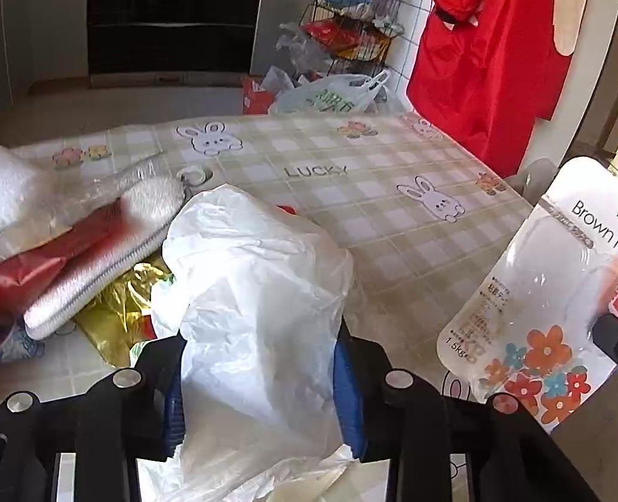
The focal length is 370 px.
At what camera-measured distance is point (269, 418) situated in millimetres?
94

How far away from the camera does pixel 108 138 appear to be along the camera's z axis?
1.422ft

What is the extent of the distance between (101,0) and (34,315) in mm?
1884

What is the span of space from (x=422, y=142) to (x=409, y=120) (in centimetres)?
10.0

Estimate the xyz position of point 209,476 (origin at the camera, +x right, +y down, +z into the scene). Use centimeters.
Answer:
(-2.6, 6.6, 8.9)

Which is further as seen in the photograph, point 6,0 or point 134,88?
point 134,88

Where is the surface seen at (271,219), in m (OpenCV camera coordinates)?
(-0.012, -0.010, 0.118)

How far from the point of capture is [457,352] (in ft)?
0.772

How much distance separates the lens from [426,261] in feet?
1.288

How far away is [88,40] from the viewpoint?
4.627ft

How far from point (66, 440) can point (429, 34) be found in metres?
1.129

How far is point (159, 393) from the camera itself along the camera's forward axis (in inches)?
2.97

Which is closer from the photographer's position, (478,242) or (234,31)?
(478,242)

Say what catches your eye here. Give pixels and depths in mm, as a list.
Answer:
- white foam sleeve [4,179]: 265 mm
- checked tablecloth [383,200]: 460 mm
- red wrapper [37,266]: 176 mm
- crumpled white plastic bag [258,314]: 98 mm

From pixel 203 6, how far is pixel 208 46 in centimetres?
23.5

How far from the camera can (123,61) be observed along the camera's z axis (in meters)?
1.585

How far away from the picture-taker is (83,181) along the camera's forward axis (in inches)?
14.16

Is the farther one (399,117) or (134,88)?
(134,88)
